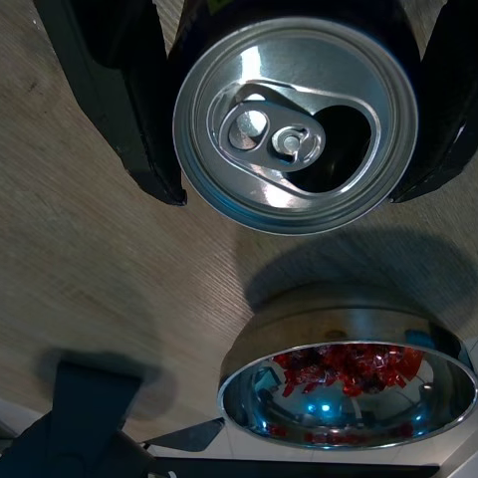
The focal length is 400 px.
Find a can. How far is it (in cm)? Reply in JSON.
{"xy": [295, 123], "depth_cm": 8.0}
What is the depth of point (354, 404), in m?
0.336
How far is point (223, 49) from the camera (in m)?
0.071
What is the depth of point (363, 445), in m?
0.324
